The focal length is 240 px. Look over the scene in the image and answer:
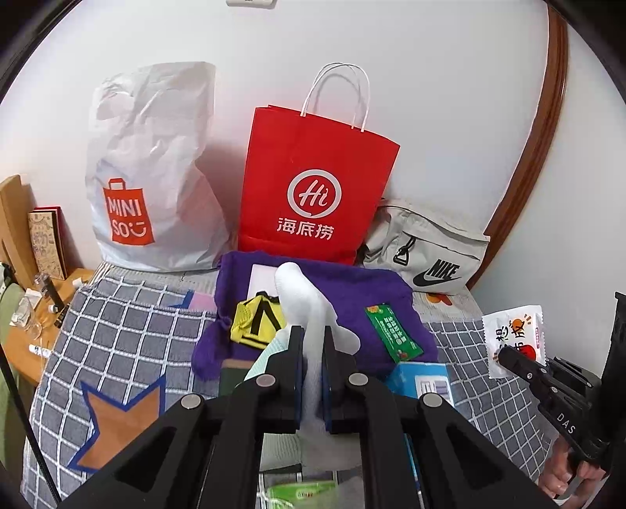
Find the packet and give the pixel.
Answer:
(513, 333)

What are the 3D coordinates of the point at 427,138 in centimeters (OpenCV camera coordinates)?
(26.3, -29.8, 42.6)

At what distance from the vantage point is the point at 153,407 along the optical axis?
0.206 m

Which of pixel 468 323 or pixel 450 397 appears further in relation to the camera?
pixel 468 323

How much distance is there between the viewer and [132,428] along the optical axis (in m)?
0.174

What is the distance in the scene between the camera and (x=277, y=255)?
0.442m

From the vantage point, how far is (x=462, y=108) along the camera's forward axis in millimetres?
372

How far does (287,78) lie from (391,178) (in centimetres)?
30.7

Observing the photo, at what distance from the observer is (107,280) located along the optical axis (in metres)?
0.301

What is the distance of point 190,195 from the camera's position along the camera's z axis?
0.284 m

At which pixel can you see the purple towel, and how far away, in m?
(360, 292), 0.456 m

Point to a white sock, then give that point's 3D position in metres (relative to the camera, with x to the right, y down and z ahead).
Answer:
(299, 292), at (-0.005, 0.010, 0.119)

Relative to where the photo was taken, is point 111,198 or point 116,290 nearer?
point 111,198

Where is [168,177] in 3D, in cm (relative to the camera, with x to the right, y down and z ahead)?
(-17.1, -11.5, 23.9)

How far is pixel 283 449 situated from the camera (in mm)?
91

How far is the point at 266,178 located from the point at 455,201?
504 millimetres

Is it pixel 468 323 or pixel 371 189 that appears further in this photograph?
pixel 468 323

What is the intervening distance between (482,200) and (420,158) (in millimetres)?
276

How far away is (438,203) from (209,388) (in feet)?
2.071

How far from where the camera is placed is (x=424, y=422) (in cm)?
5.5
